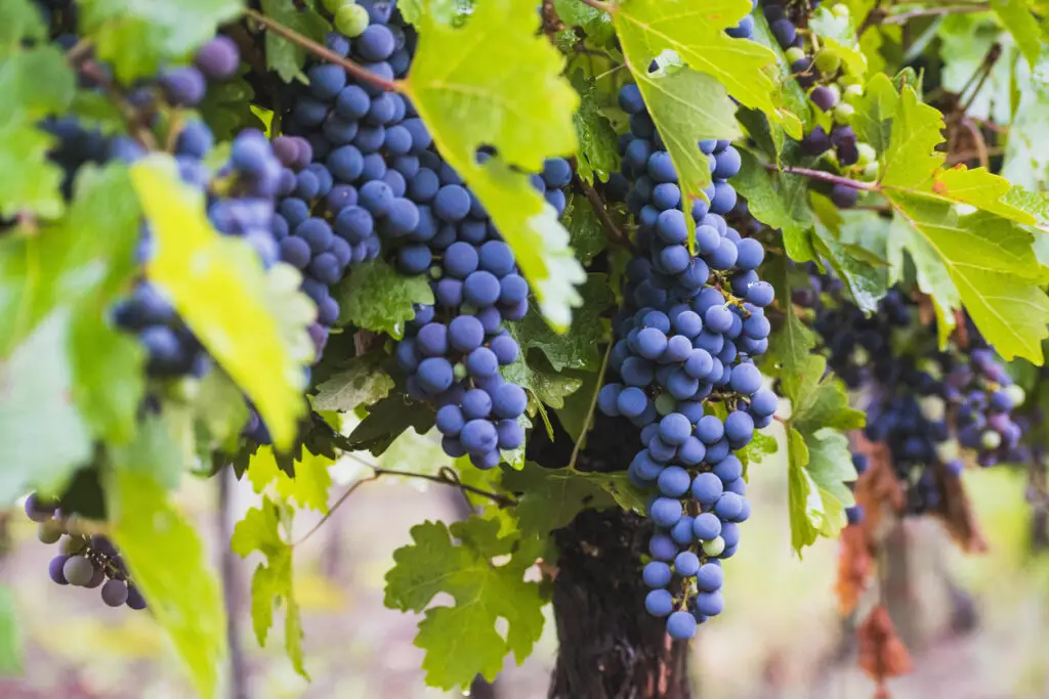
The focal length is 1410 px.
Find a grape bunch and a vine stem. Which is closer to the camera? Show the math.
Grape bunch: pixel (686, 369), depth ≈ 55.0 cm
Vine stem: pixel (324, 52), depth ≈ 46.2 cm
Comparison: 46.2 < 55.0
Closer to the camera: vine stem
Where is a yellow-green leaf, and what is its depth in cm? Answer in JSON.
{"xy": [225, 280], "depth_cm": 37.9}
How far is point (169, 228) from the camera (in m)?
0.378
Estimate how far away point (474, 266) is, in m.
0.504
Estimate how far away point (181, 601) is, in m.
0.398
